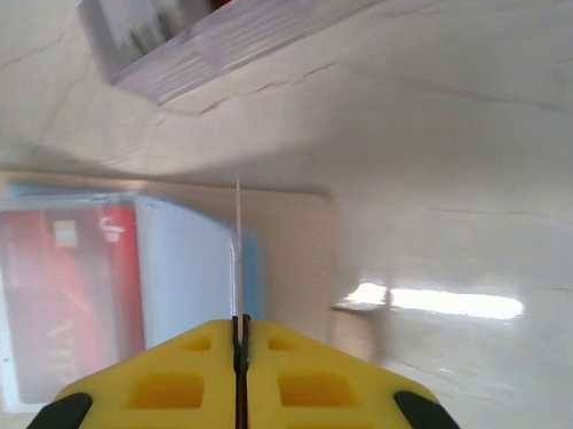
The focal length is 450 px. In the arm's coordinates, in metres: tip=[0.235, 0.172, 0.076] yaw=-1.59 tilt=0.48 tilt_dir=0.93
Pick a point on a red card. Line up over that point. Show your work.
Red card: at (69, 290)
Spot straight below the gripper: (316, 243)
Offset right in the picture ≈ -0.099 m
Offset up in the picture ≈ -0.028 m
Picture right, in the arm's axes = (cos(yaw), sin(yaw)) = (cos(-1.59), sin(-1.59)) = (-0.019, -1.000)
Picture up, in the arm's axes = (-sin(yaw), cos(yaw)) = (1.000, -0.019)
Move = offset right × picture right + offset up × picture up = -0.099 × (-0.019, -1.000) + (-0.028) × (1.000, -0.019) = (-0.026, 0.100) m
New position = tip + move = (0.235, 0.172) + (-0.026, 0.100) = (0.209, 0.272) m
Length of the move = √((-0.026)² + 0.100²) = 0.103 m
Already lined up (within 0.02 m)? 0.103 ≥ 0.02, so no
